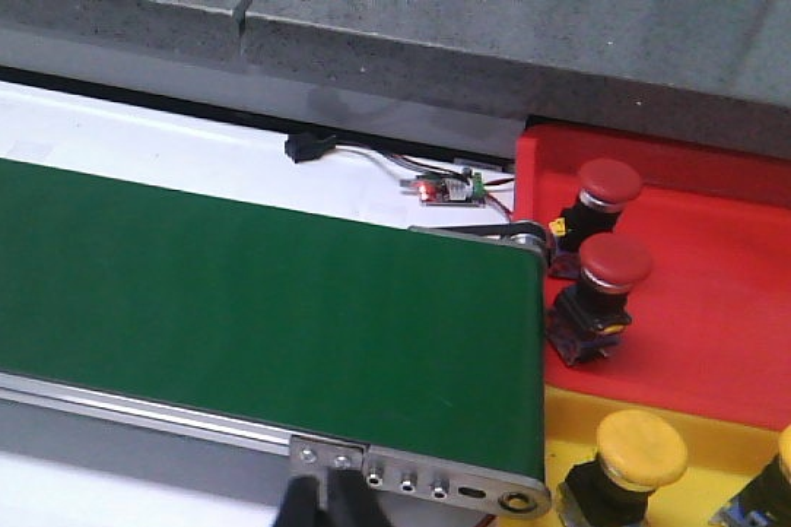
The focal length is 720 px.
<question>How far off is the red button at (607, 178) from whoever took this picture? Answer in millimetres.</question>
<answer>About 428 millimetres from the camera.</answer>
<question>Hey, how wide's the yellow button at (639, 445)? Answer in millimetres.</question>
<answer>Maybe 36 millimetres.</answer>
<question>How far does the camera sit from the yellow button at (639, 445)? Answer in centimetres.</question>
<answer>I'd estimate 30.7 centimetres.</answer>
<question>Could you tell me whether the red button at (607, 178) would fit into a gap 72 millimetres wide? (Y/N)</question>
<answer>Y</answer>
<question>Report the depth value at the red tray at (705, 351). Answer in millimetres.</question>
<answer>It's roughly 442 millimetres from the lens.</answer>
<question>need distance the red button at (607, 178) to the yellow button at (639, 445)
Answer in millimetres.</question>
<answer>Roughly 188 millimetres.</answer>
